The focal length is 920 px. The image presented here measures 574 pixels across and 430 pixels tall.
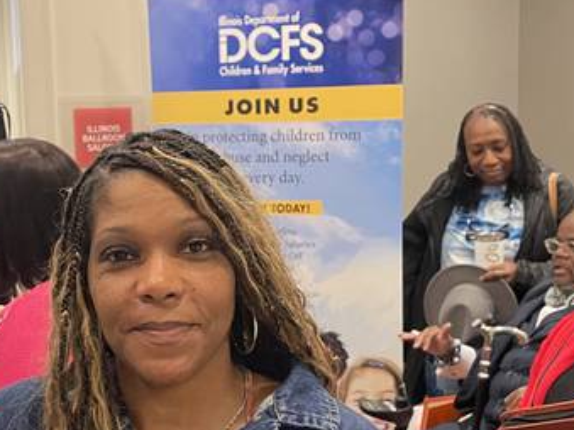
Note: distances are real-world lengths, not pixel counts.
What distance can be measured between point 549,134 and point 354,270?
292 centimetres

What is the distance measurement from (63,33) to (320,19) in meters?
1.15

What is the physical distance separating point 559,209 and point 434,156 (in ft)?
6.81

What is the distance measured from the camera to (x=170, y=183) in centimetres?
109

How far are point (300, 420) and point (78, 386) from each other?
0.28 m

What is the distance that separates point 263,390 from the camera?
1.17 metres

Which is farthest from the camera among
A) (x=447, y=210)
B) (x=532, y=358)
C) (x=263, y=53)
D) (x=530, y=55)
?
(x=530, y=55)

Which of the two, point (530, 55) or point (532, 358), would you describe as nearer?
point (532, 358)

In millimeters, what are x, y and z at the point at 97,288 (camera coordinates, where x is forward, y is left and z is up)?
(1098, 230, -89)

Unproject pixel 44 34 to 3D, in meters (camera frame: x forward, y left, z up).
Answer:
(3.65, 0.97, 0.72)

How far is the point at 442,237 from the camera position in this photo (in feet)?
12.3

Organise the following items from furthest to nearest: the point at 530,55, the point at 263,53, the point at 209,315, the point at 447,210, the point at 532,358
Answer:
1. the point at 530,55
2. the point at 447,210
3. the point at 263,53
4. the point at 532,358
5. the point at 209,315

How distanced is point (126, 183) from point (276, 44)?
2154 mm

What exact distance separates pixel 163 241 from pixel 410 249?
2929mm

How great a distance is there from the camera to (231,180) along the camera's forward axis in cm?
115

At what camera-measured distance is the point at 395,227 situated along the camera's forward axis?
319cm

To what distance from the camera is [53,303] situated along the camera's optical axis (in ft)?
3.88

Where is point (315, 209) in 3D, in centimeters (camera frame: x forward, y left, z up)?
(321, -10, 2)

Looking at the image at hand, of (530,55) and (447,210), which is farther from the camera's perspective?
(530,55)

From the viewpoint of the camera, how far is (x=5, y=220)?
1965 millimetres

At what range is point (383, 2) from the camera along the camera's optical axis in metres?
3.13

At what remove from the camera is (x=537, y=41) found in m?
5.76
